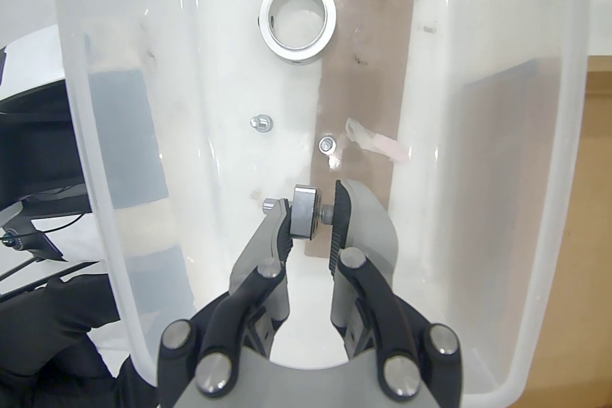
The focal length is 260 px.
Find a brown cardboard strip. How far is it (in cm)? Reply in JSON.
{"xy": [370, 38], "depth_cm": 16.9}
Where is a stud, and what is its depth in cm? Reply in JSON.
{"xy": [304, 217], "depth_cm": 12.0}
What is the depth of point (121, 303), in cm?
11.9
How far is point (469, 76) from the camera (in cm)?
16.5
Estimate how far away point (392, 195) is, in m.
0.193
